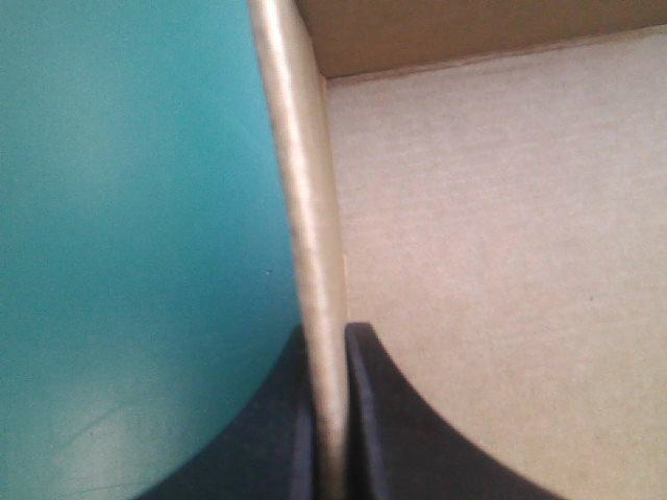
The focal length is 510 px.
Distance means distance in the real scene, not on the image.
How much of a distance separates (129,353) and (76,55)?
15.1 centimetres

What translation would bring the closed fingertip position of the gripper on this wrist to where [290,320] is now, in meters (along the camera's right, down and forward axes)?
(-0.020, 0.013, 0.116)

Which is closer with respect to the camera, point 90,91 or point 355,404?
point 355,404

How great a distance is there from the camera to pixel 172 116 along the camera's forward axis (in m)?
0.26

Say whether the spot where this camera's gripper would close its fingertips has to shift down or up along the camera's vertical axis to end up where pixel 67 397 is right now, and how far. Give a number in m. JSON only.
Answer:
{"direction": "down", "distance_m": 0.046}

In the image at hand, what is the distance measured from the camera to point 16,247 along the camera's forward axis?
0.803 ft

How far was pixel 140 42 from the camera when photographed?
0.865 ft

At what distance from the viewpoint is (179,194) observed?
0.25 m

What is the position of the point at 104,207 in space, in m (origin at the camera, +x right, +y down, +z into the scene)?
(-0.107, -0.008, 0.248)

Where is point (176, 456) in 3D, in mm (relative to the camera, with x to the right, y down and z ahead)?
(-67, 101, 227)

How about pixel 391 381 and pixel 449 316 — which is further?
pixel 449 316

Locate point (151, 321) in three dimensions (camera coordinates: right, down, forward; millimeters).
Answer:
(-82, 45, 238)

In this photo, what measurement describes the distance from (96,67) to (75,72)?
11mm

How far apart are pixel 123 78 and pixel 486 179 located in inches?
7.45

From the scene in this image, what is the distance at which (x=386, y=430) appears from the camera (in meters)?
0.07

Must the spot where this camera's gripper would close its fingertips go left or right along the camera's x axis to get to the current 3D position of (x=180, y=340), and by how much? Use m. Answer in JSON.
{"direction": "left", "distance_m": 0.069}

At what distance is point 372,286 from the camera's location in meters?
0.17

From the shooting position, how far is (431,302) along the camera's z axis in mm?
164

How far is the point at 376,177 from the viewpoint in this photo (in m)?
0.17

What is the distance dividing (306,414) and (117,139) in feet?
0.70

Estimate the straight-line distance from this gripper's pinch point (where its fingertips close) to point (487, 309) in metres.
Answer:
0.07

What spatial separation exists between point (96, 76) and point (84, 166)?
0.05 metres

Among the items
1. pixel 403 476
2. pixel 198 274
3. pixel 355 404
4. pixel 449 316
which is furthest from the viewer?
pixel 198 274

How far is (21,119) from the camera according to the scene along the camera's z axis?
10.11 inches

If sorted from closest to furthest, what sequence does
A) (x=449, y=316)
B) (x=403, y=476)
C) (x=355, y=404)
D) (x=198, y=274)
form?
(x=403, y=476) → (x=355, y=404) → (x=449, y=316) → (x=198, y=274)

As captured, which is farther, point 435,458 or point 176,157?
point 176,157

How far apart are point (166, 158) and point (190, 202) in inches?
1.00
